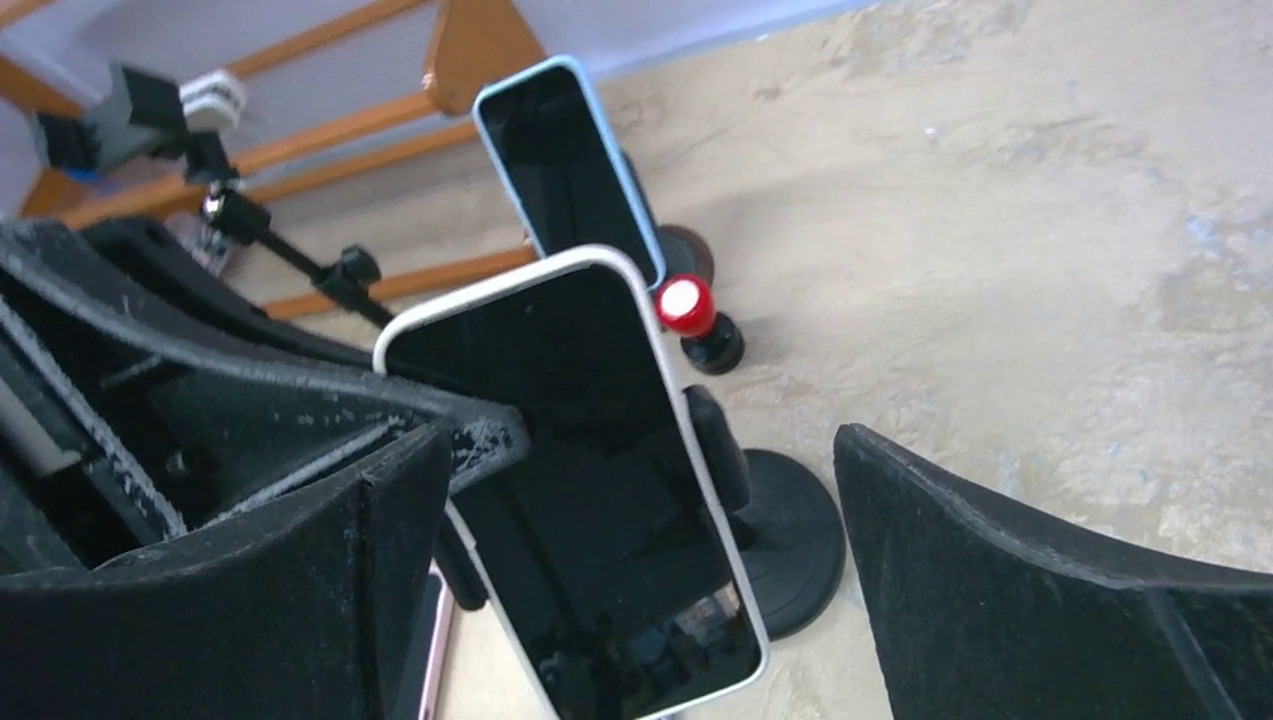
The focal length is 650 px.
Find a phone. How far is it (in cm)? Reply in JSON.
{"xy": [595, 525], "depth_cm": 18.9}
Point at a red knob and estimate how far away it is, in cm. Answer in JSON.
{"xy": [682, 300], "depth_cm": 38.9}
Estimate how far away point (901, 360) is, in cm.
40.1
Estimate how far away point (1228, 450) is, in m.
0.319
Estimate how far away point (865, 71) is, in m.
0.501
